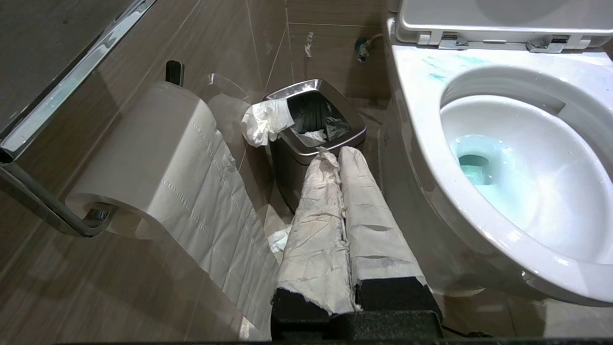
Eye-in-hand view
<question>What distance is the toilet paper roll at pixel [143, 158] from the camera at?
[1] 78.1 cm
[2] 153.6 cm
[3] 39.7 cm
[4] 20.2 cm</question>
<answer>4</answer>
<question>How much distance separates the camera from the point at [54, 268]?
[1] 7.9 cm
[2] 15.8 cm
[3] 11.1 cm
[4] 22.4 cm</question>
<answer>4</answer>
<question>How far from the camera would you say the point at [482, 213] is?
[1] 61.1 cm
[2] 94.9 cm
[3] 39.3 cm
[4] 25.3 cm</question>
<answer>3</answer>
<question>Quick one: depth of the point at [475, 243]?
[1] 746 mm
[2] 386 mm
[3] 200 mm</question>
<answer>2</answer>
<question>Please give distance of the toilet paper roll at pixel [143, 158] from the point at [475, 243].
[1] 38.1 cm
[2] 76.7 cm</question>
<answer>1</answer>
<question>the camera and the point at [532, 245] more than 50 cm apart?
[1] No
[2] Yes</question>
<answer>1</answer>
